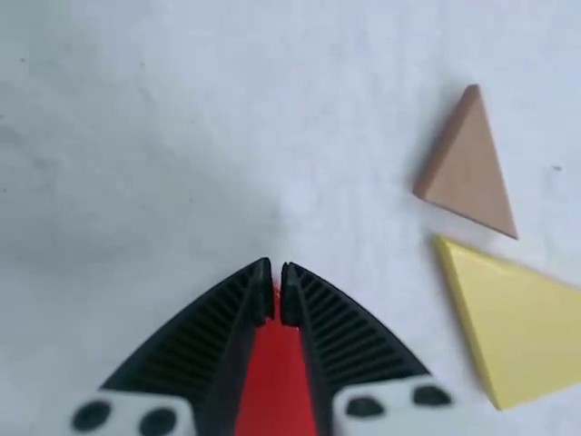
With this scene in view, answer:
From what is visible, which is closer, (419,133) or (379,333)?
(379,333)

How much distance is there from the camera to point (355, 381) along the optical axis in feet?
0.275

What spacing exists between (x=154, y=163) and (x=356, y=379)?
0.278ft

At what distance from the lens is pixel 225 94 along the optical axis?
119 mm

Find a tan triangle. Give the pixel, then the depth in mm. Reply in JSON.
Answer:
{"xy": [467, 173], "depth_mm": 118}

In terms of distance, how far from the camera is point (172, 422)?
0.075 metres

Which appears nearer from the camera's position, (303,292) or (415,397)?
(415,397)

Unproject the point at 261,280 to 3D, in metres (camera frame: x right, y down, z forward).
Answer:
(-0.011, 0.018, 0.118)

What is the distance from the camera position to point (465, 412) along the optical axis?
75 millimetres

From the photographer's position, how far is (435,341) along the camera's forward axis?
142mm

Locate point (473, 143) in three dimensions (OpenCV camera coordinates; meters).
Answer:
(0.049, -0.021, 0.116)

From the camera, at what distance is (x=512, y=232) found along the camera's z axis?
0.400 feet

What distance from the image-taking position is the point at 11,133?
122 millimetres

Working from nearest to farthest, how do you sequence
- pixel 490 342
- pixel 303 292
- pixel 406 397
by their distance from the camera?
pixel 406 397, pixel 303 292, pixel 490 342

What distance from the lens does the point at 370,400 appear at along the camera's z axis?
0.078 metres

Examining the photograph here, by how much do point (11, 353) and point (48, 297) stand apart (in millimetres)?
28

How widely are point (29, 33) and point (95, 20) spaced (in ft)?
0.064

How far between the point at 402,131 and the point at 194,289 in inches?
3.29

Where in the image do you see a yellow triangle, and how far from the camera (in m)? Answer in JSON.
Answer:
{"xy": [513, 331], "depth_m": 0.132}
